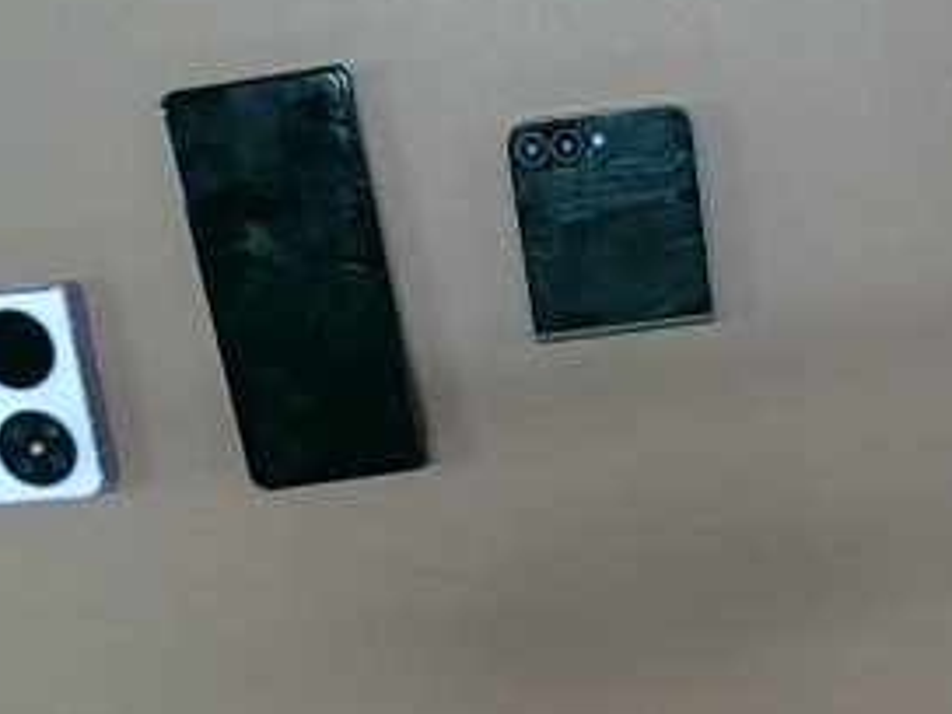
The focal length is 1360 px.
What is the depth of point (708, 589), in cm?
57.9
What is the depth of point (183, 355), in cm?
54.2
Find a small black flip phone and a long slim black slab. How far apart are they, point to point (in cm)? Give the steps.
Small black flip phone: at (610, 218), depth ≈ 52.3 cm
Long slim black slab: at (288, 278), depth ≈ 52.6 cm
Difference across the image ≈ 12.7 cm
Depth difference = 52.6 − 52.3 = 0.3 cm
Total distance = √(difference across the image² + depth difference²) = √(12.7² + 0.3²) = 12.7 cm
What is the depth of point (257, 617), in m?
0.58
